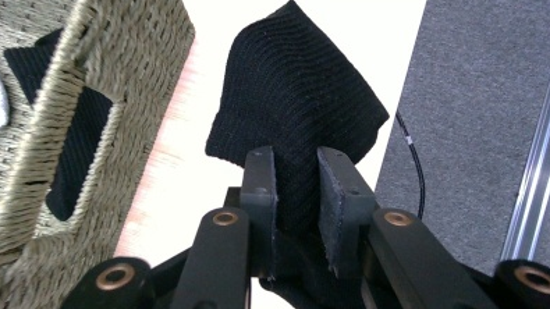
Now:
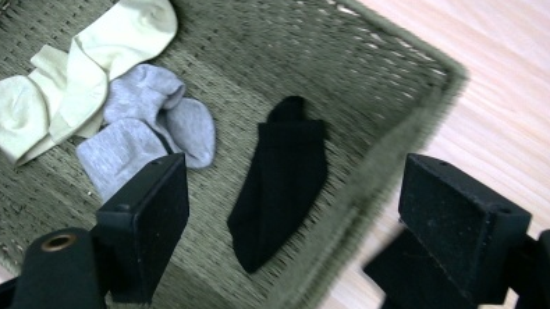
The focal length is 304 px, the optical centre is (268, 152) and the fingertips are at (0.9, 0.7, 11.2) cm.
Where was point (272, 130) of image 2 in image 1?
[42, 54]
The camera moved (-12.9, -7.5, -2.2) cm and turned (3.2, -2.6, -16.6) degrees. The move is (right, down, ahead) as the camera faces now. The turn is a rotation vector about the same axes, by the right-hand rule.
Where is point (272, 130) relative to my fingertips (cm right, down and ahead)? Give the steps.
Same point in image 1: (42, 54)
Lens distortion: small
Corrected for the turn = (42, 54) rotated by (-3.2, 2.6, 16.6) degrees = (100, 20)
Parallax in x = 100 - 272 = -172 px
Pixels from centre = 100 - 268 = -168 px
Depth = (focal length × move right - pixels from centre × move ahead) / parallax = (304 × (-12.9) - (-168) × (-2.2)) / (-172) = (-3921.6 - 369.6) / (-172) = -4291.2 / (-172) = 24.9 cm
Right of the camera = (x - centre x) × depth / focal length = (272 - 268) × 24.9 / 304 = 0.3 cm
Down from the camera = (y - centre y) × depth / focal length = (130 - 152) × 24.9 / 304 = -1.8 cm
From the fingertips = (right, down, depth) - fingertips = (0.3, -1.8, 24.9) - (0.9, 0.7, 11.2) = (-0.6, -2.5, 13.7) cm
Between the fingers? no
